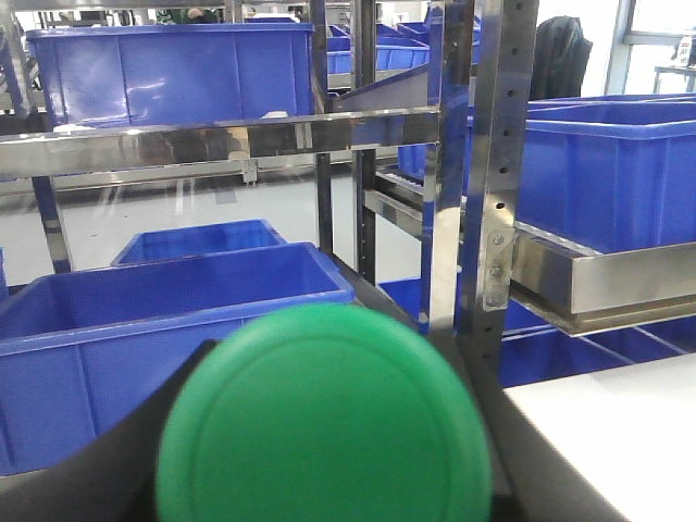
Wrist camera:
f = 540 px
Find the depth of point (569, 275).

64.5 cm.

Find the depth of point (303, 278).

99.3 cm.

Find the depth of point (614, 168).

66.0 cm.

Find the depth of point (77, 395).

63.8 cm.

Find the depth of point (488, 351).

81.6 cm.

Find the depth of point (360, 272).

144.3 cm.

